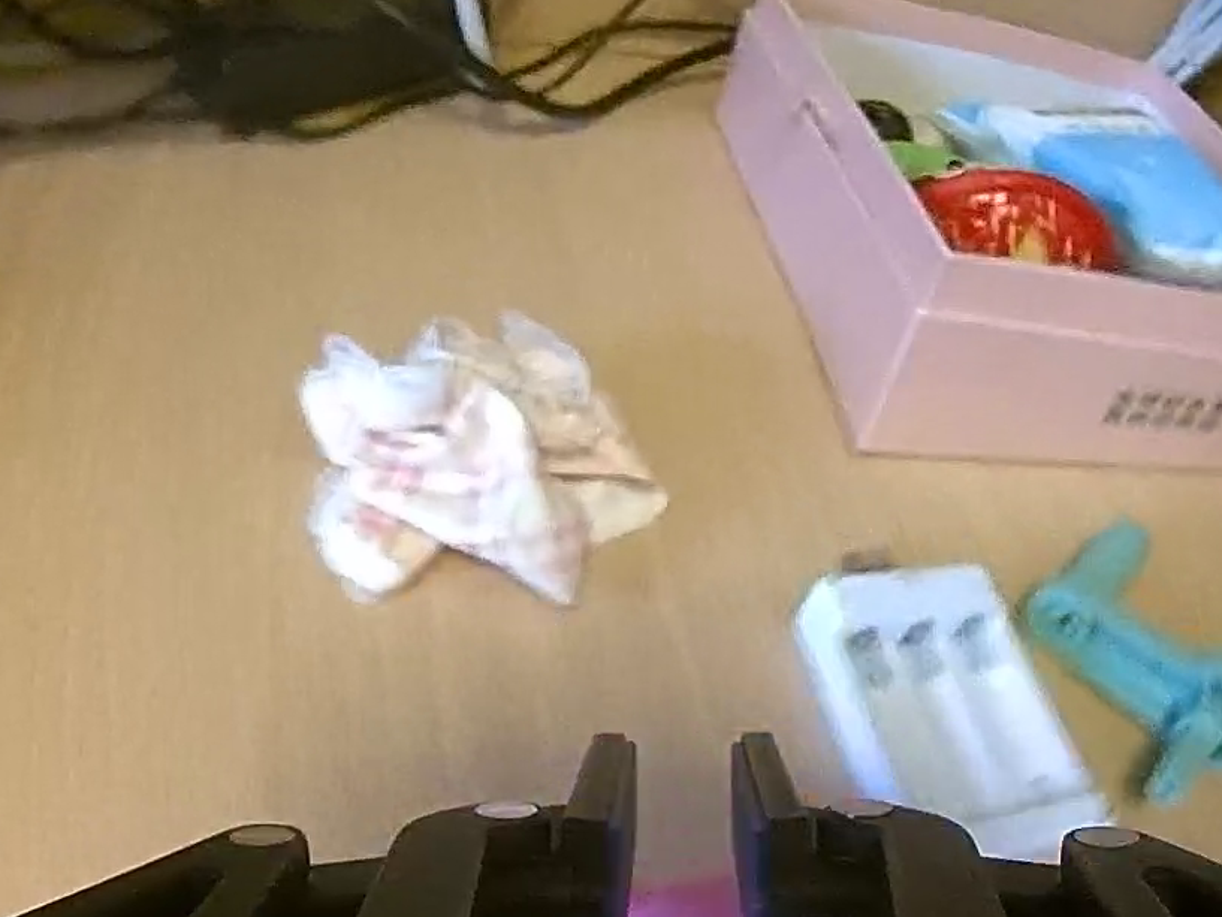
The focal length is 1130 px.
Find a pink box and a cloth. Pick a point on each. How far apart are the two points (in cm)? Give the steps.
Pink box: at (944, 355), depth ≈ 29.0 cm
Cloth: at (488, 449), depth ≈ 24.5 cm
Gap in the image plane ≈ 11.5 cm
Depth gap = 29.0 − 24.5 = 4.5 cm
Total distance = √(gap in the image plane² + depth gap²) = √(11.5² + 4.5²) = 12.3 cm
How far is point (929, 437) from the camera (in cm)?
31.3
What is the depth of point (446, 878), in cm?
8.6
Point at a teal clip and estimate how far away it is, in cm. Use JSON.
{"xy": [1201, 705], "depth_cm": 24.6}
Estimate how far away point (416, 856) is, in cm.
9.1
